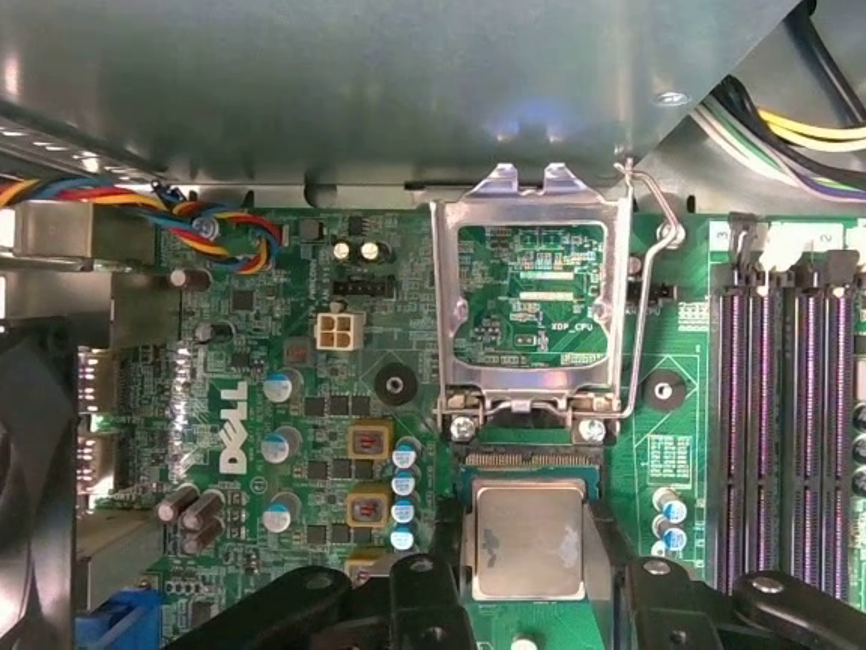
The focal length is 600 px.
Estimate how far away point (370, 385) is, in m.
0.17
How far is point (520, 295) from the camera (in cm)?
16.5
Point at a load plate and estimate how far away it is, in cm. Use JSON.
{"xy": [528, 297], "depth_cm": 16.5}
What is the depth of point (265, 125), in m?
0.12
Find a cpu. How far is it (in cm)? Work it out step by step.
Location: (528, 537)
Edge pixels: (529, 482), (529, 599)
Apparent span = 599 − 482 = 117 px
Real span ≈ 3.2 cm
Depth = focal length × real span ÷ apparent span = 600 × 3.2 ÷ 117 = 16.4 cm
